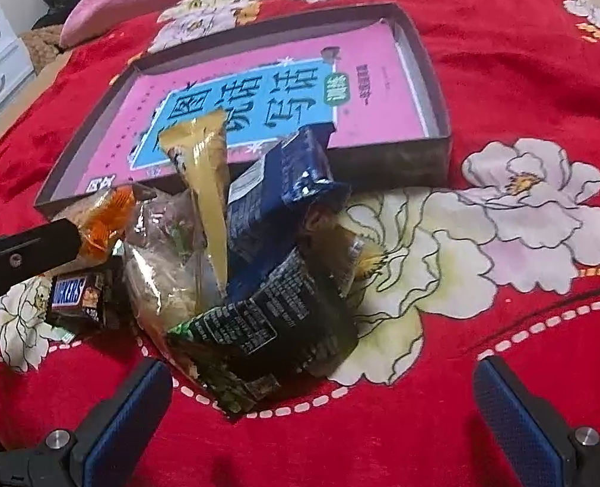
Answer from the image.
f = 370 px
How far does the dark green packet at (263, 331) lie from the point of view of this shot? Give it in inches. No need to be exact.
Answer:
5
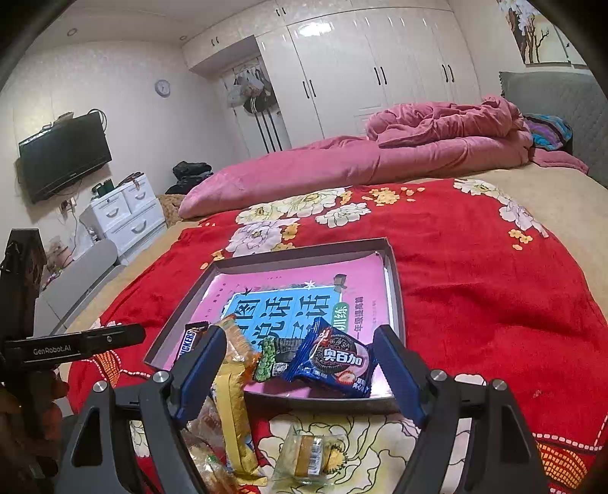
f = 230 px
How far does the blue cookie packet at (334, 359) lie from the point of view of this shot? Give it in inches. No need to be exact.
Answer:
7
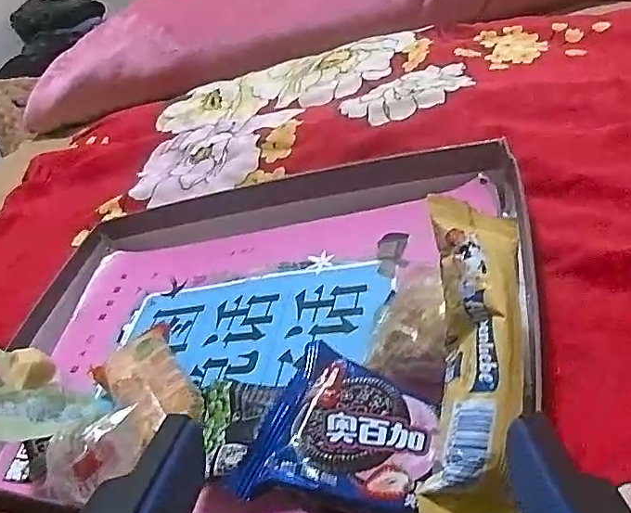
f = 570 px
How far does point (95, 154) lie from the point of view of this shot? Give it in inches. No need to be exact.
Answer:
24
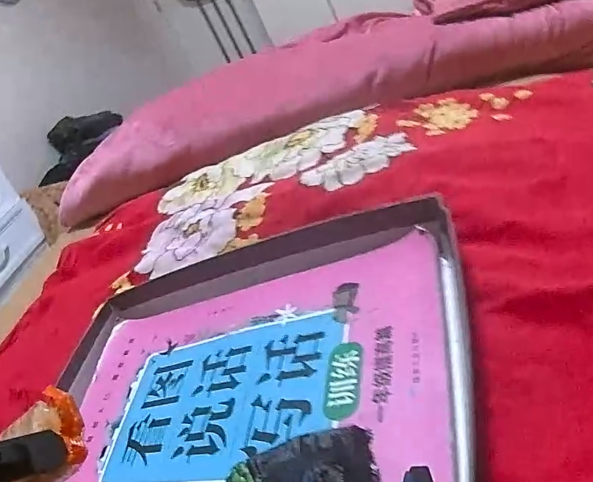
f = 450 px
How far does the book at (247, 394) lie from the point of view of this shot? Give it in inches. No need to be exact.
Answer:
10
